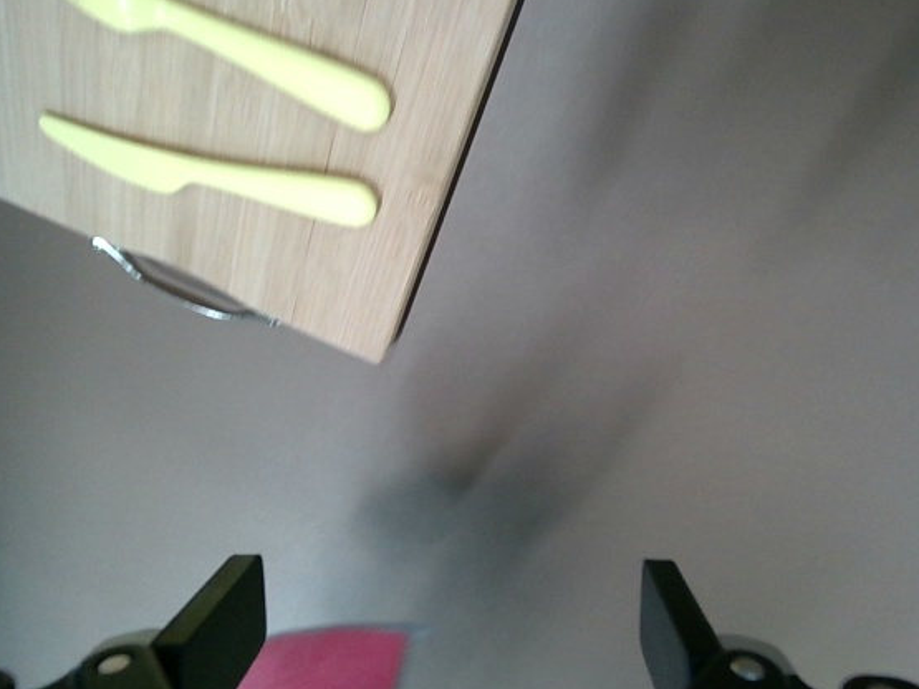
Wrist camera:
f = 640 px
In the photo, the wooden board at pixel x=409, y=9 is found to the left of the gripper.
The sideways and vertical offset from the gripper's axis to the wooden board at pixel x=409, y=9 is 1 inch to the left and 7 inches up.
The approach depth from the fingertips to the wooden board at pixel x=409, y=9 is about 4 inches.
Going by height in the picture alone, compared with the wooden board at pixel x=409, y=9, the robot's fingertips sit lower.
